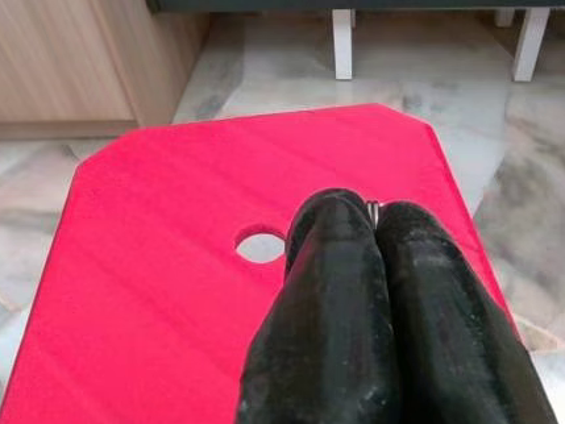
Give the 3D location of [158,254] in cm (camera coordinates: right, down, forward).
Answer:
(-7.2, 2.5, 31.5)

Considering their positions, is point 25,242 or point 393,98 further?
point 393,98

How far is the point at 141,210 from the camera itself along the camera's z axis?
342 mm

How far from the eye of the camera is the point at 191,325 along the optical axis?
28.1 cm

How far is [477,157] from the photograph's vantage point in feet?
3.172

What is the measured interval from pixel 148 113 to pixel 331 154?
0.718 meters

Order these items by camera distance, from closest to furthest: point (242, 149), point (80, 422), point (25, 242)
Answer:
point (80, 422)
point (242, 149)
point (25, 242)

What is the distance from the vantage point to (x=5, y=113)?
3.348 feet

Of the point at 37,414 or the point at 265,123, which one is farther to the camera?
the point at 265,123

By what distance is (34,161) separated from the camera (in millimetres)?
1085

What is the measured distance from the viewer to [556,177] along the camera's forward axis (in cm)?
91.1

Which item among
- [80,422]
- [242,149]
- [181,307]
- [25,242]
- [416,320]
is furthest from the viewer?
[25,242]

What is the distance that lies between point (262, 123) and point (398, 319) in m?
0.339

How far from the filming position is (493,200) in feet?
2.923

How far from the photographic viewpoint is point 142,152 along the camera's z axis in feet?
1.254

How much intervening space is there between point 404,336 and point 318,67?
122.4cm

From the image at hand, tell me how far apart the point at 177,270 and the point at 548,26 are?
1.302m

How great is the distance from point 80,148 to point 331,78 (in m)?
0.556

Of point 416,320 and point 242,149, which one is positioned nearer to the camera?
point 416,320

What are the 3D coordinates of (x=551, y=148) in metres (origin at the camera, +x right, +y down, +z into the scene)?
(0.521, -0.124, 0.964)

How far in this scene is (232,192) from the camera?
0.343m

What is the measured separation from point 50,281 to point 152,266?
0.190 feet

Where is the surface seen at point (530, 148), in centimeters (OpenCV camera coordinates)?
(48.1, -12.5, 97.0)
